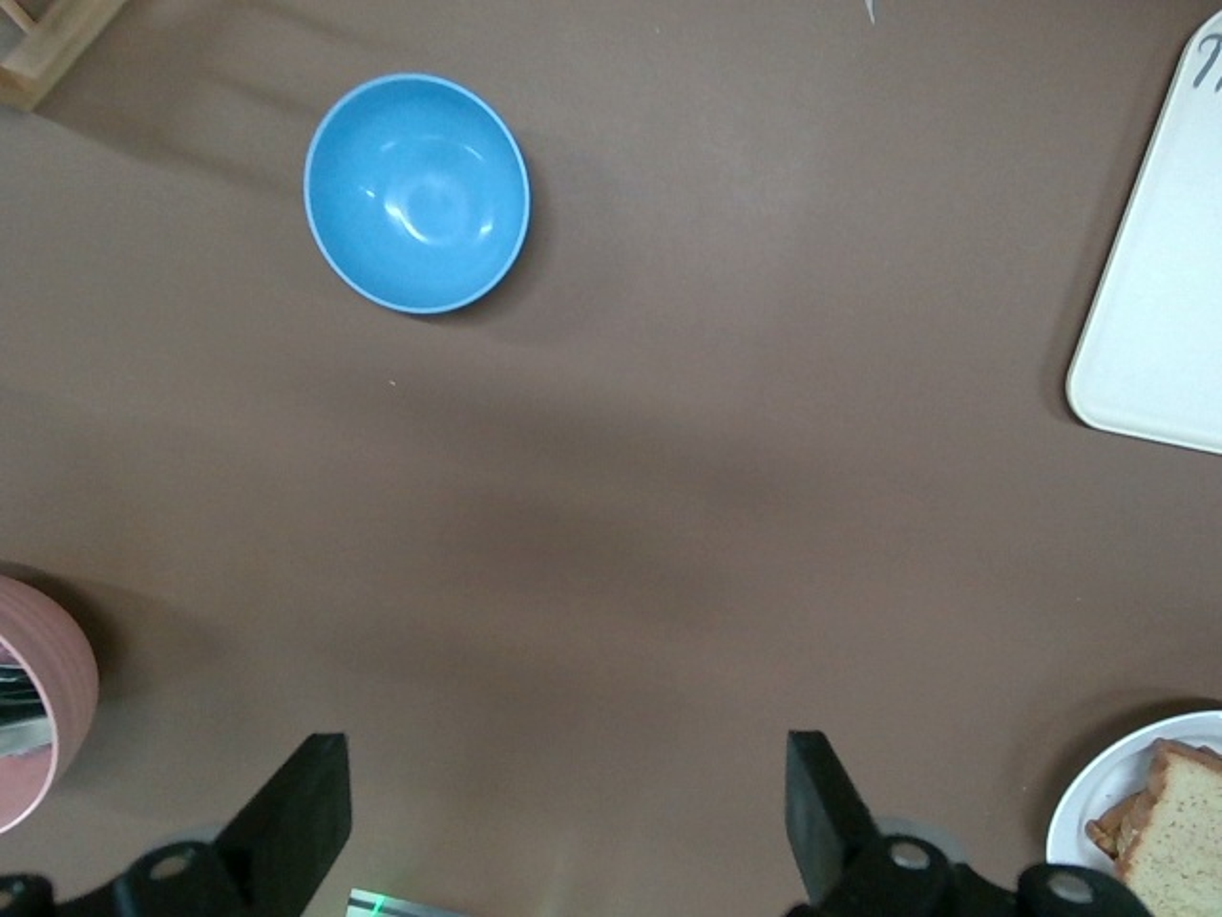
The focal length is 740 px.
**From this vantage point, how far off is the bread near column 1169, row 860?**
532 mm

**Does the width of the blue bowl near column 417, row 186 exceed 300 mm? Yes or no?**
no

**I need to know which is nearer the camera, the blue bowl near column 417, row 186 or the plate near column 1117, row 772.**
the blue bowl

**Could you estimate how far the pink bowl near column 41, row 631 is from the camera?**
495 mm

